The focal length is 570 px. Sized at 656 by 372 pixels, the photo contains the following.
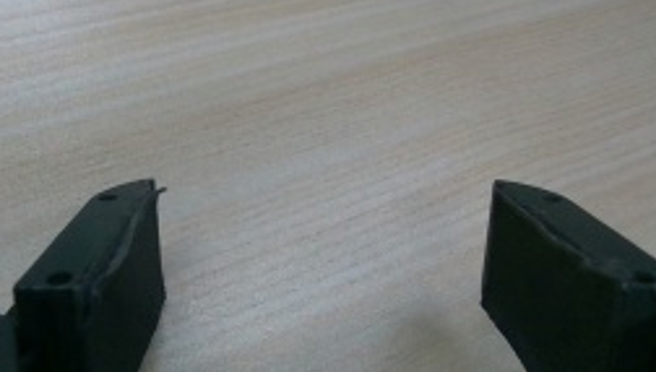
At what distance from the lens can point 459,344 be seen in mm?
118

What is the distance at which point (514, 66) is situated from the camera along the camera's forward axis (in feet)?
0.55

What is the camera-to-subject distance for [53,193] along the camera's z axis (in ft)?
0.37

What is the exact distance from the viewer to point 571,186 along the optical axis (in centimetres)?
14.8

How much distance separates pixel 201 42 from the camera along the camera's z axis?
5.65 inches

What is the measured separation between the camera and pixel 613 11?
0.633 ft

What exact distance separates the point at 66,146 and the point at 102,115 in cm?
1.1

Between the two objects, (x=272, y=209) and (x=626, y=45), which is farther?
(x=626, y=45)

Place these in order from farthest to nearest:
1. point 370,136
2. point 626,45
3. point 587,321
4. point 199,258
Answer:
point 626,45 > point 370,136 > point 199,258 > point 587,321

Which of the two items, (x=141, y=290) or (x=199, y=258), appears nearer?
(x=141, y=290)

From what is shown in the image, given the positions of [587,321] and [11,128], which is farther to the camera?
[11,128]

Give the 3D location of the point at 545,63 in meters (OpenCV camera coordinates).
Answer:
(0.063, -0.036, 0.171)

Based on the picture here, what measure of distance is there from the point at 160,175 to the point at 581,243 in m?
0.08

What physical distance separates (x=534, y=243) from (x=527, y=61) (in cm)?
10.1

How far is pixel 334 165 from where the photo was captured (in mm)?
134

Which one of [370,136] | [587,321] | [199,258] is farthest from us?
[370,136]

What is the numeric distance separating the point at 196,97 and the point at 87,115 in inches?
1.01

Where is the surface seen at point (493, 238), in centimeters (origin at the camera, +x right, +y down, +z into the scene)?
(2.7, 0.8, 9.5)

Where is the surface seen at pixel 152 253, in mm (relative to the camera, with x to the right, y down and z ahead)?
(-27, 10, 84)

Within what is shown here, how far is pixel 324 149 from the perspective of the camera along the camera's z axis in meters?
0.14

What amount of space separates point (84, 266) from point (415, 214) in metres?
0.08

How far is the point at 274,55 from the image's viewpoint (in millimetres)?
147

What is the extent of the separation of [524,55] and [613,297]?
0.381 feet
